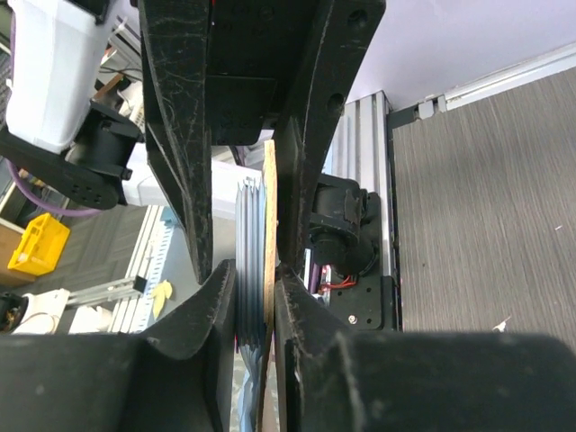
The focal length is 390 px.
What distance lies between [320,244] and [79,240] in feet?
10.045

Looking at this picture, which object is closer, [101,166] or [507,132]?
[101,166]

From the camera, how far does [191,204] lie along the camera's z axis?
0.506ft

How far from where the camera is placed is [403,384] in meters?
0.032

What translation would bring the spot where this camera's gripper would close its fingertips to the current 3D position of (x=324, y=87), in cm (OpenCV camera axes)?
(2.7, -7.1, 0.7)

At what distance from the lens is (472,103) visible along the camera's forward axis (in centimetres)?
56.2

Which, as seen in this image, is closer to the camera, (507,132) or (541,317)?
(541,317)

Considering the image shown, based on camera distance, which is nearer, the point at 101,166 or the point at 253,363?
the point at 253,363

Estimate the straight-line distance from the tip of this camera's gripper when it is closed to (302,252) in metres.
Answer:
0.036

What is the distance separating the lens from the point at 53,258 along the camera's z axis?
118.17 inches

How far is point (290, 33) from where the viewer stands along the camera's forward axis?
0.512ft

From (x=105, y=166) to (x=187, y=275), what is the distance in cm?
36.8

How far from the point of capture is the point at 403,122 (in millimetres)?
637

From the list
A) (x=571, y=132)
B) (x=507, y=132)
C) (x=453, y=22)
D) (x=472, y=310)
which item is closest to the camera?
(x=472, y=310)

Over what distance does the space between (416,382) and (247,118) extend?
0.177 m

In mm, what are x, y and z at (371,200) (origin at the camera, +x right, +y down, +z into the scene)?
(116, -22, 560)

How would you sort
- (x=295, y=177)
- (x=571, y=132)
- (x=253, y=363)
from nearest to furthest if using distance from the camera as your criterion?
(x=253, y=363)
(x=295, y=177)
(x=571, y=132)

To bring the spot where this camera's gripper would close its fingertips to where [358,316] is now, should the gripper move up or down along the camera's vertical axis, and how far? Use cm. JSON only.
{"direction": "down", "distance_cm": 10.3}

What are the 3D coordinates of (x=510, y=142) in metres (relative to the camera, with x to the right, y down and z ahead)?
(0.275, -0.091, 0.499)

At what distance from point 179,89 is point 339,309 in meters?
0.408

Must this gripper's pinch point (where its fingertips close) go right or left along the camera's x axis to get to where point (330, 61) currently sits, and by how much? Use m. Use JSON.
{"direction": "right", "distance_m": 0.029}

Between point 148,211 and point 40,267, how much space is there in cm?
264.5

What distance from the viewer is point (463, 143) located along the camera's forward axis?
53.7 cm

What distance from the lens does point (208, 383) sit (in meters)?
0.061

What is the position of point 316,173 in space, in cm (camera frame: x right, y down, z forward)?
(1.2, -1.8, 16.9)

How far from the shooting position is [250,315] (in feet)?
0.394

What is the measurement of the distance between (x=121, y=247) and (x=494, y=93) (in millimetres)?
2437
